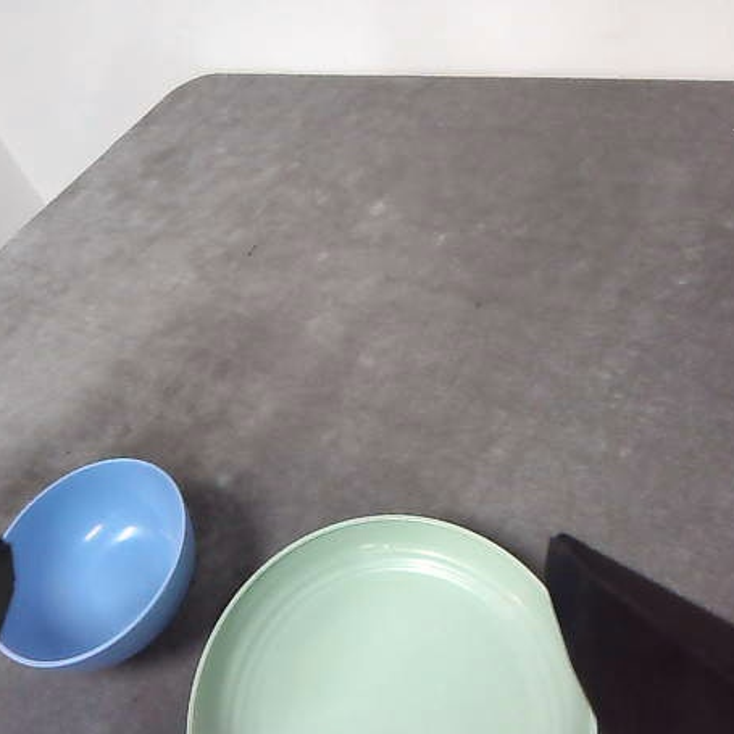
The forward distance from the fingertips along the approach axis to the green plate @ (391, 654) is 0.20 meters.
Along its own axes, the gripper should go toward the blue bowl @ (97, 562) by 0.12 meters to the left and 0.22 meters down.
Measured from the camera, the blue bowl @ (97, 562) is 0.49 meters away.
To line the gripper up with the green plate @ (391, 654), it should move 0.06 meters to the right and 0.20 meters down.
